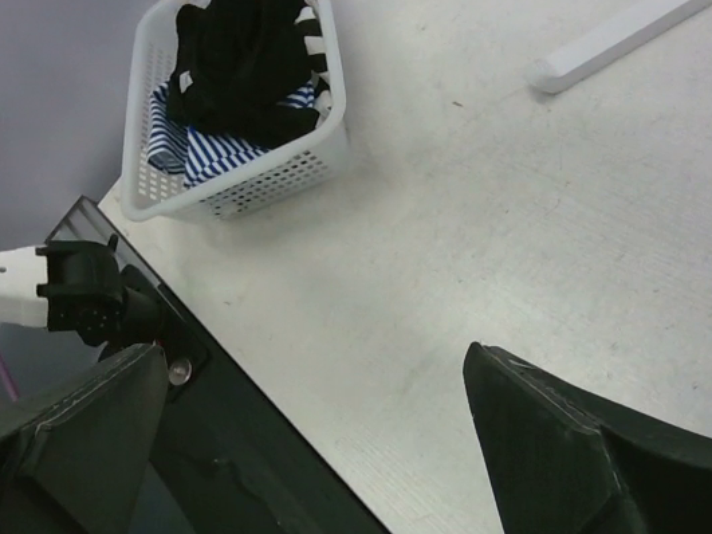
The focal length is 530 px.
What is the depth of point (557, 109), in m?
0.479
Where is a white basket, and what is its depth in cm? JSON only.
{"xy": [311, 158], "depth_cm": 51.0}
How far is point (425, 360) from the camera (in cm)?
44.8
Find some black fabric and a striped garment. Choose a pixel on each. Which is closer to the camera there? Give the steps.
Black fabric: at (243, 54), depth ≈ 52.5 cm
Striped garment: at (174, 141), depth ≈ 59.9 cm
Depths: 52.5 < 59.9
Answer: black fabric
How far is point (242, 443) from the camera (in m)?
0.502
